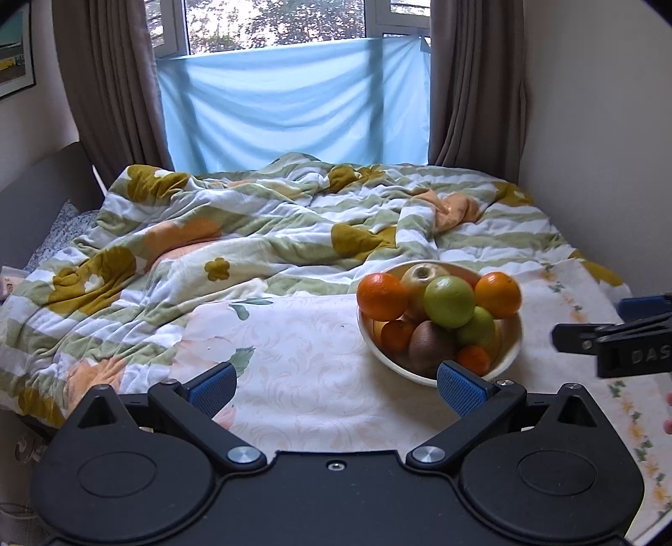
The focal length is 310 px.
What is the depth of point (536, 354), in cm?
32.8
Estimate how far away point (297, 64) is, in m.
1.136
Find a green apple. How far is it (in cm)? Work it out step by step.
Position in the image: (449, 296)
Endpoints: (447, 276), (450, 328)
Span in the image = √((450 − 447)² + (328 − 276)²) = 52 px
Actual span ≈ 5.2 cm
Distance from the camera = focal length × actual span ÷ span in the image = 310 × 5.2 ÷ 52 = 31.0 cm
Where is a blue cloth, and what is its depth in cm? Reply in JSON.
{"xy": [344, 101], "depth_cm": 127.4}
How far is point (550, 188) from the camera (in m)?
1.014
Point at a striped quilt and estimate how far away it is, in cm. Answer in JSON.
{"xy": [103, 311], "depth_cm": 68.0}
